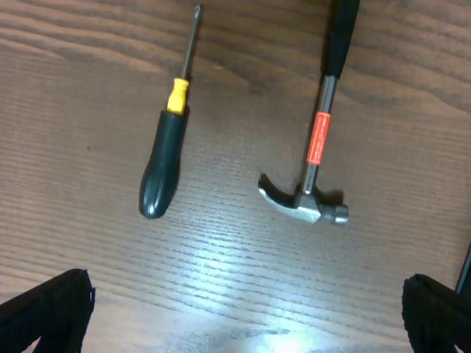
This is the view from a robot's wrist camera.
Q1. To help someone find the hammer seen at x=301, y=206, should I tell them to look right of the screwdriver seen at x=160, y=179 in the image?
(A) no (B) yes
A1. (B) yes

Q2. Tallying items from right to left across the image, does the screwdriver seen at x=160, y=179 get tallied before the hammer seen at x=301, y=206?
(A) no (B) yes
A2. (A) no

